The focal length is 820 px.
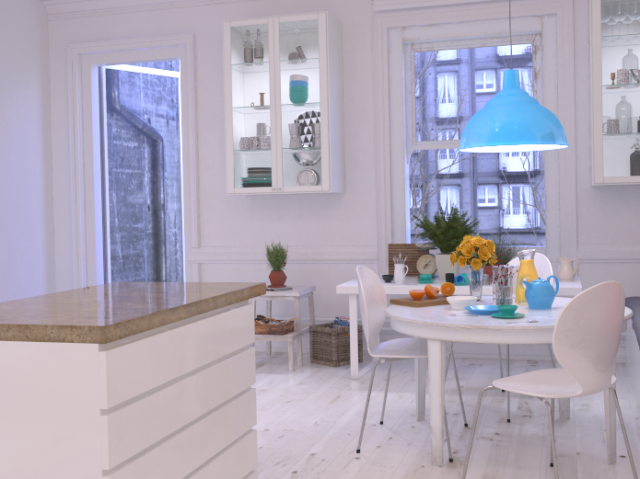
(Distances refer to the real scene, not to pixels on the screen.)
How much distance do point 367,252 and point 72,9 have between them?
327 centimetres

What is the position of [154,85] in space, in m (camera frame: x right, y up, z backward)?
(-1.53, 1.43, -7.53)

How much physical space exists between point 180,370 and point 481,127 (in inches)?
87.2

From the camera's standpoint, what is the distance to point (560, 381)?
10.5 ft

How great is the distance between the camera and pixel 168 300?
2.64 meters

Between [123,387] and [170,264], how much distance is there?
562 cm

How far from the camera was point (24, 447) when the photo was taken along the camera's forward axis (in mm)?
2155

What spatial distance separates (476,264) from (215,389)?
1779 millimetres

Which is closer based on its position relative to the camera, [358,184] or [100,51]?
[358,184]

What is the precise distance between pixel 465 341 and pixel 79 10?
4934mm

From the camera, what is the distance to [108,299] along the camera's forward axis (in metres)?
2.70

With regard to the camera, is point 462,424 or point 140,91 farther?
point 140,91

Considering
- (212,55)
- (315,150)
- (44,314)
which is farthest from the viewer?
(212,55)

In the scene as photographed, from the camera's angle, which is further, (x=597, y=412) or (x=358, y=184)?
(x=358, y=184)

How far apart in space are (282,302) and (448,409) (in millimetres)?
2243

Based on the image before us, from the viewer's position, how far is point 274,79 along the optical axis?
236 inches

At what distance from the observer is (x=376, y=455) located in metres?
3.72

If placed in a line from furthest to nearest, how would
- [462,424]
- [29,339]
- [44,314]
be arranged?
1. [462,424]
2. [44,314]
3. [29,339]

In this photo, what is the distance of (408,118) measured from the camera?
6249 millimetres

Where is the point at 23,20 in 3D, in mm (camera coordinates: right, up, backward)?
(-2426, 1793, -6649)

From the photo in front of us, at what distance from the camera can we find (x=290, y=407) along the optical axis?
463cm

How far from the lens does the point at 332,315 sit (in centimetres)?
635

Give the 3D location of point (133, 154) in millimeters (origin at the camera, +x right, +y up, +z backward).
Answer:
(-1690, 766, -7368)
